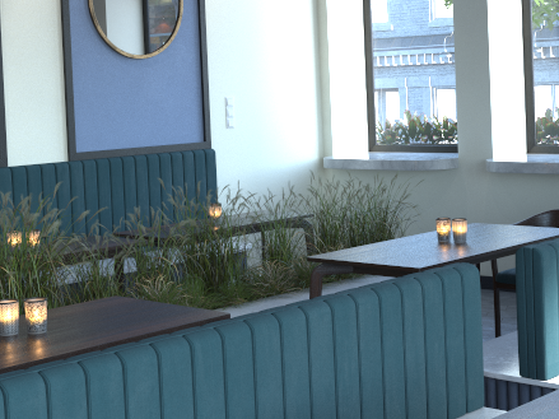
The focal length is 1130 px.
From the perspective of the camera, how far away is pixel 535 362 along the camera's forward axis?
4269 mm

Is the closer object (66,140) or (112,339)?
(112,339)

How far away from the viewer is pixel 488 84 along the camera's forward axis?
839 cm

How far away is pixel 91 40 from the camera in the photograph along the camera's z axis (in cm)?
787

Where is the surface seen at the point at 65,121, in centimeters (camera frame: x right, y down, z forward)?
(-146, -60, 775)

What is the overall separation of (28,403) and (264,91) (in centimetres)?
663

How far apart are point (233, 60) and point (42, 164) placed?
6.41 feet

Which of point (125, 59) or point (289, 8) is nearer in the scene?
point (125, 59)

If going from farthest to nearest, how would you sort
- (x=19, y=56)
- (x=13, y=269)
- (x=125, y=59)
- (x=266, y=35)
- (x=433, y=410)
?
(x=266, y=35) > (x=125, y=59) > (x=19, y=56) > (x=13, y=269) > (x=433, y=410)

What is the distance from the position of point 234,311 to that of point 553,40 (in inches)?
159

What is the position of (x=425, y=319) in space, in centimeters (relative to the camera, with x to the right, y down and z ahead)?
(48, 35, 369)

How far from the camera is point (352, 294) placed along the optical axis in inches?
136

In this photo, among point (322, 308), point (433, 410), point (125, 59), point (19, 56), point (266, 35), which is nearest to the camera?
point (322, 308)

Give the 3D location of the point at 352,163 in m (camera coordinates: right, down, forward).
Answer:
(0.58, -0.37, 9.02)

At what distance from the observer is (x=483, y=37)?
27.5ft

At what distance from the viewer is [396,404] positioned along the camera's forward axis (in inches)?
141

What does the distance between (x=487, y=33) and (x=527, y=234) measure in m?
2.78

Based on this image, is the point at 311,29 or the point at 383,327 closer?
the point at 383,327

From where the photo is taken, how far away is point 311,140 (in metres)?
9.52

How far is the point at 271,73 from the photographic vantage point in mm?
9152

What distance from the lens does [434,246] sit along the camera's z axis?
5724 mm

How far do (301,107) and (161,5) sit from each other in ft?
5.51

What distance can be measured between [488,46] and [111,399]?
20.1ft
